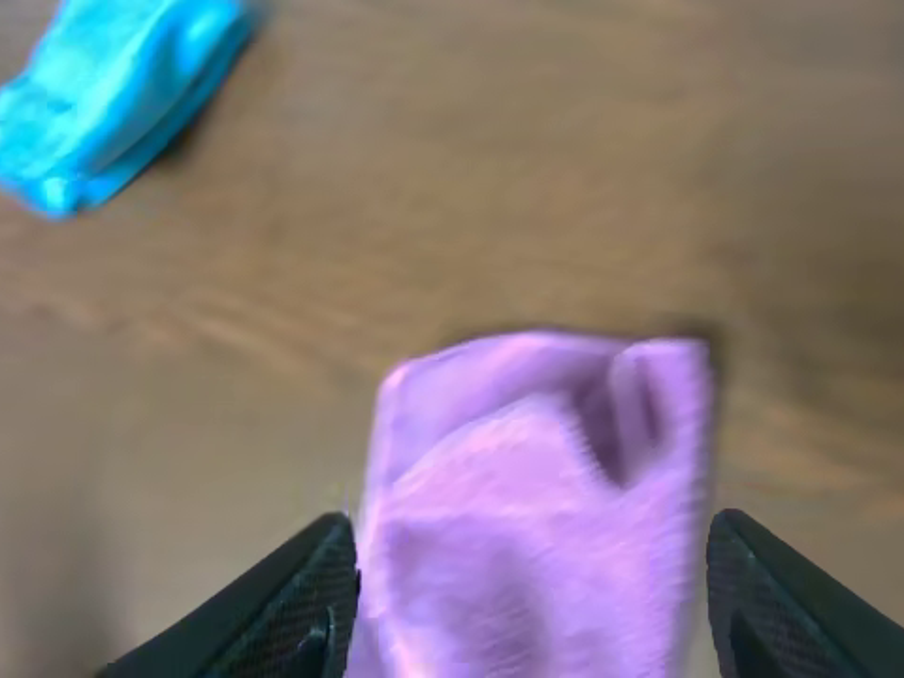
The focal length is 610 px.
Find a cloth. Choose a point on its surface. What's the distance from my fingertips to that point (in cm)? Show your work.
Where the fingertips would meet: pixel (522, 560), depth: about 9.5 cm
Cloth: pixel (535, 498), depth: about 25.1 cm
Forward = object depth - fingertip depth = 25.1 - 9.5 = 15.6 cm
Right of the fingertips: about 0.5 cm
Down from the fingertips: about 3.1 cm
Total distance = sqrt(forward^2 + right^2 + down^2) = sqrt(15.6^2 + 0.5^2 + 3.1^2) = 15.9 cm
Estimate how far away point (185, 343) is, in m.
0.336
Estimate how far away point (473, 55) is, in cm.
33.2
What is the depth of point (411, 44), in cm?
34.6
